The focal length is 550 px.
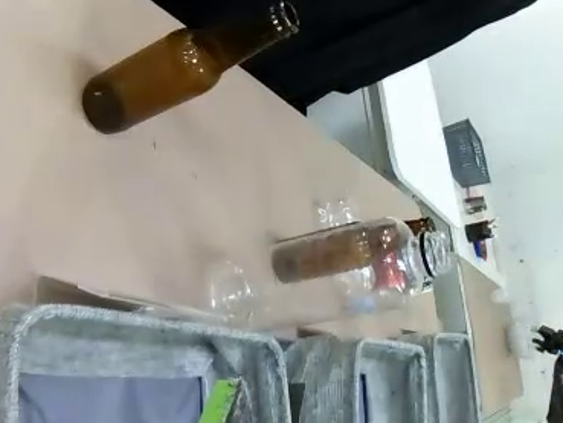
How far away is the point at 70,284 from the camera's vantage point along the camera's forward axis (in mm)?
388

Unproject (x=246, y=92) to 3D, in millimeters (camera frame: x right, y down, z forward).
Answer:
(-45, -151, 690)

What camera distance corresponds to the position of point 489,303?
2.235 meters

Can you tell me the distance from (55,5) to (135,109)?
0.414 ft

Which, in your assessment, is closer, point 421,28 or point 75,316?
point 75,316

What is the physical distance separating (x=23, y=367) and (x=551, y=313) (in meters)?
3.504

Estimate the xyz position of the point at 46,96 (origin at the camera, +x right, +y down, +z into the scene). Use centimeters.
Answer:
(-18.8, -9.2, 41.0)

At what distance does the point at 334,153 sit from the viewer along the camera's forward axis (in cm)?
88.9

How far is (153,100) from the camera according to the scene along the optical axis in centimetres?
42.0

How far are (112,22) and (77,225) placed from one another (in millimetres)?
212

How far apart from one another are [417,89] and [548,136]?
2.059 metres

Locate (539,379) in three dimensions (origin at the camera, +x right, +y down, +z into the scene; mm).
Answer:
(1576, 1019, 3025)

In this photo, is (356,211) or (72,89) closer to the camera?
(72,89)

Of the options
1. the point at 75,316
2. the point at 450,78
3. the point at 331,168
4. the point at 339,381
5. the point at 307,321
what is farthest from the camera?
the point at 450,78

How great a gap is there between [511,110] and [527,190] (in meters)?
0.714

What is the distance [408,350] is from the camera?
706mm

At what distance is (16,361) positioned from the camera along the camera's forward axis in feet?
0.818

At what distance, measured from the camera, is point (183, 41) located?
39.4cm

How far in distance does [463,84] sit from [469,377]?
7.123 ft

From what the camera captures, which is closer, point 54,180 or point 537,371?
point 54,180

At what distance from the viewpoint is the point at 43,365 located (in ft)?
1.125

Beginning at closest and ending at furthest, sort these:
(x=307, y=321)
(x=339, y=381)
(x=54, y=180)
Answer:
(x=54, y=180) < (x=339, y=381) < (x=307, y=321)

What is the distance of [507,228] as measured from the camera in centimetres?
352.8
